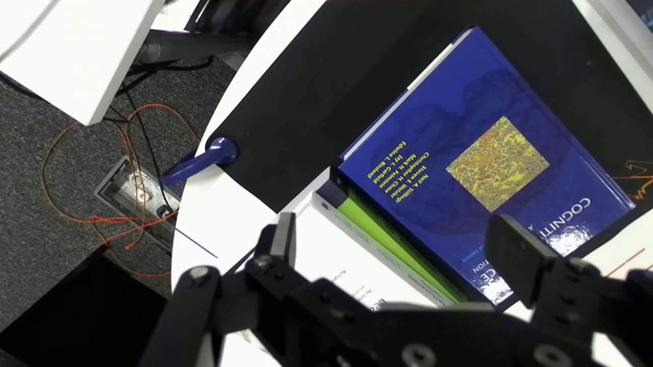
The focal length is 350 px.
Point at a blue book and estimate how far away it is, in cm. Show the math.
Position in the image: (444, 128)
Edge pixels: (424, 246), (555, 115)
Size in pixels = sqrt((555 - 424)^2 + (246 - 115)^2) = 185 px
True size: about 18.4 cm
Depth = focal length * true size / size in pixels = 350 * 18.4 / 185 = 34.8 cm
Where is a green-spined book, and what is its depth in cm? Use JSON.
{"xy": [390, 246], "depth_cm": 38.8}
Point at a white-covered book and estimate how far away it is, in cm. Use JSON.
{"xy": [326, 250], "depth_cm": 34.8}
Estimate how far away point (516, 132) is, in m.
0.34
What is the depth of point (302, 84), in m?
0.37
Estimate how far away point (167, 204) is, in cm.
126.2
